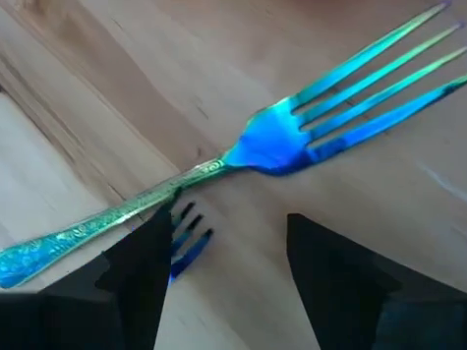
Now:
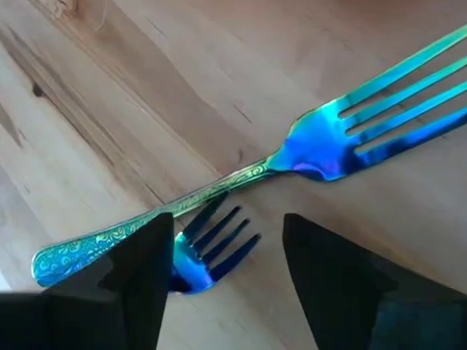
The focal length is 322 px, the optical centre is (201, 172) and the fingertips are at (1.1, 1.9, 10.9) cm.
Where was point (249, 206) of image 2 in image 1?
[206, 201]
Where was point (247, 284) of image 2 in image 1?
[205, 280]
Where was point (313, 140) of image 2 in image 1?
[266, 136]
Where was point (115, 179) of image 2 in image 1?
[76, 176]
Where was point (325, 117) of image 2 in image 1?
[278, 114]
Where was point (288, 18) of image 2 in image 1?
[245, 16]
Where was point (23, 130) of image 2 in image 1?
out of view
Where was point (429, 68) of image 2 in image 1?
[373, 65]
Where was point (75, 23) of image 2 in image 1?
[35, 16]
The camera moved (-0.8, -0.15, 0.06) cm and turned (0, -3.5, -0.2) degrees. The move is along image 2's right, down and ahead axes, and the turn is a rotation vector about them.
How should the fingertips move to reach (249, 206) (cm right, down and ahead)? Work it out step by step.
Same point in image 1: (206, 201)
Lens distortion: small
Without the rotation = (206, 201) rotated by (0, 3.5, 0.2) degrees = (226, 201)
Shift in x = 226 − 249 = -23 px
Pixels from centre = 226 − 201 = 25 px
Depth = (focal length × move right − pixels from centre × move ahead) ÷ shift = (322 × (-0.8) − 25 × 0.06) ÷ (-23) = (-257.6 − 1.5) ÷ (-23) = -259.1 ÷ (-23) = 11.3 cm
Right of the camera = (x − centre x) × depth ÷ focal length = (249 − 201) × 11.3 ÷ 322 = 1.7 cm
Down from the camera = (y − centre y) × depth ÷ focal length = (206 − 172) × 11.3 ÷ 322 = 1.2 cm
Offset = (right, down, depth) − fingertips = (1.7, 1.2, 11.3) − (1.1, 1.9, 10.9) = (0.6, -0.7, 0.4) cm
Between the fingers? maybe
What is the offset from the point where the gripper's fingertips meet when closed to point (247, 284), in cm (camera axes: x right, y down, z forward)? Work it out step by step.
Same point in image 1: (205, 280)
Lens distortion: small
Without the rotation = (205, 280) rotated by (0, 3.5, 0.2) degrees = (224, 280)
Shift in x = 224 − 247 = -23 px
Pixels from centre = 224 − 201 = 23 px
Depth = (focal length × move right − pixels from centre × move ahead) ÷ shift = (322 × (-0.8) − 23 × 0.06) ÷ (-23) = (-257.6 − 1.38) ÷ (-23) = -258.98 ÷ (-23) = 11.3 cm
Right of the camera = (x − centre x) × depth ÷ focal length = (247 − 201) × 11.3 ÷ 322 = 1.6 cm
Down from the camera = (y − centre y) × depth ÷ focal length = (284 − 172) × 11.3 ÷ 322 = 3.9 cm
Offset = (right, down, depth) − fingertips = (1.6, 3.9, 11.3) − (1.1, 1.9, 10.9) = (0.5, 2.0, 0.4) cm
Between the fingers? no
